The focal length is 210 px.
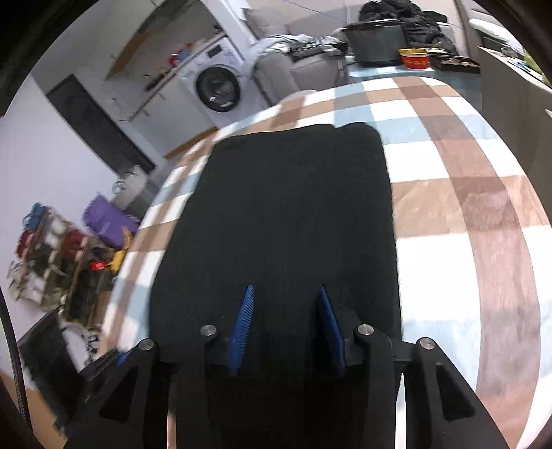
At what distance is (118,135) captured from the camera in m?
1.930

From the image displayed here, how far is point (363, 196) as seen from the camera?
0.176 meters

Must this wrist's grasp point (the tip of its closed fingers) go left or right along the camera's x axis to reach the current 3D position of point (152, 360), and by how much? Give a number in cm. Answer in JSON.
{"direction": "left", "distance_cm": 4.9}

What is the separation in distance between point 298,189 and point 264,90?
175.0 cm

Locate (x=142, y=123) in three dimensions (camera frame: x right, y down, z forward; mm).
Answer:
(-1902, -1502, 2101)

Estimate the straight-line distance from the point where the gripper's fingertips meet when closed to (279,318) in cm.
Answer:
2.8

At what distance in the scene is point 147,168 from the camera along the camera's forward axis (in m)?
2.478

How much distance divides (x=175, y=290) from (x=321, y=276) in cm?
15.6

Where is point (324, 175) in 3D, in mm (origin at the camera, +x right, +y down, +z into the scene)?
(41, -60, 207)

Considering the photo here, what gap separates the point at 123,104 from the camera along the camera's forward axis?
5.932ft

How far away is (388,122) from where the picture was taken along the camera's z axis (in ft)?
0.762

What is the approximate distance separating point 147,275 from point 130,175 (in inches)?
54.57

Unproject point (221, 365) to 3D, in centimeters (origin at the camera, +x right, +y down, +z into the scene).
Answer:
(-2.1, 4.5, 6.1)

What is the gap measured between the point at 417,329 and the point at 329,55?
162.4 cm

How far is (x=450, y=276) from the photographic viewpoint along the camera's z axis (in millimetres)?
113

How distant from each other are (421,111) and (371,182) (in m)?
0.181

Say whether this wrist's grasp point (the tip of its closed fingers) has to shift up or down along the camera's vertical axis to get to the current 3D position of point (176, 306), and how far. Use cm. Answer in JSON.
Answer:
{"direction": "down", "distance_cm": 3.7}

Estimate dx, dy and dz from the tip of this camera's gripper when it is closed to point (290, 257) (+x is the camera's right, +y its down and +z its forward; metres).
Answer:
(0.005, -0.019, 0.042)

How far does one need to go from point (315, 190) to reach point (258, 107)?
6.370 ft

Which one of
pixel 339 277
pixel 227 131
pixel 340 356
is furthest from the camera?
pixel 227 131

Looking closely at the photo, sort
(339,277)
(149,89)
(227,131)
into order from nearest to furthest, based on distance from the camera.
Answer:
(339,277), (227,131), (149,89)

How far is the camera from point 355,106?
29.1 centimetres

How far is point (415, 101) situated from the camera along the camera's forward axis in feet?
0.789

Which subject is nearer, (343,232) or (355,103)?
(343,232)

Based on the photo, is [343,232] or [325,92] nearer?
[343,232]

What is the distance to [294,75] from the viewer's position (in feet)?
4.023

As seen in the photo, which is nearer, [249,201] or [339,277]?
[339,277]
